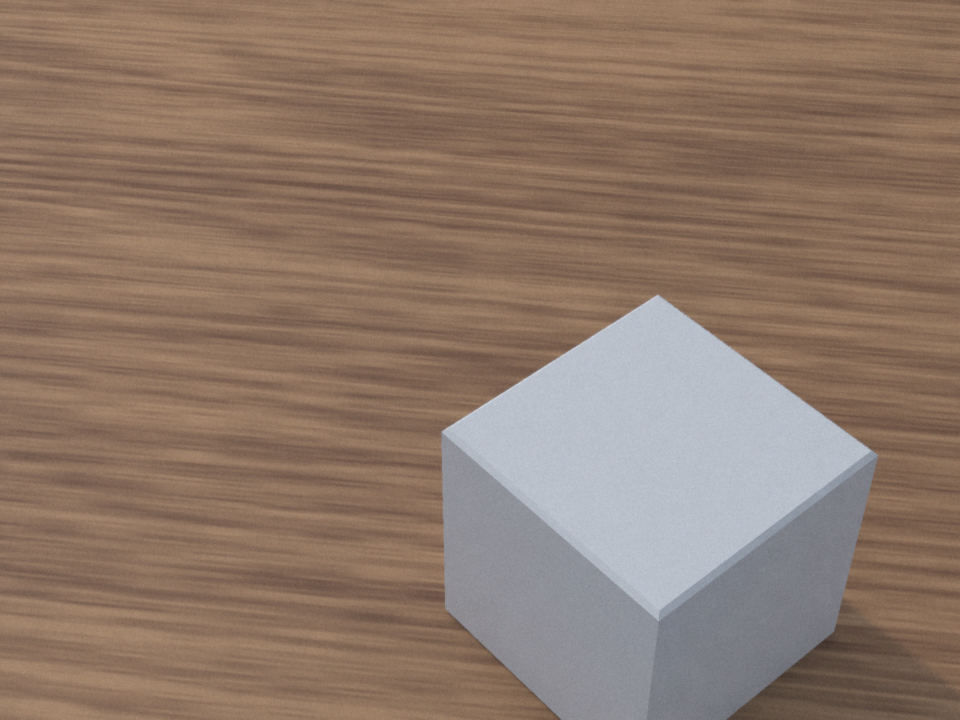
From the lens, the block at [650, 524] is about 275 millimetres away.
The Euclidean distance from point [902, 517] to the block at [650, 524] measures 89 millimetres.
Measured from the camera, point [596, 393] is 295 millimetres away.
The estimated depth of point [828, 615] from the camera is 315 millimetres.
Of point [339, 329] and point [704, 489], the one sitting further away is point [339, 329].
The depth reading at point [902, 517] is 343 millimetres.
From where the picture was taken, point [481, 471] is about 286 millimetres away.
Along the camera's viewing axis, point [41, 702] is 312 millimetres out.
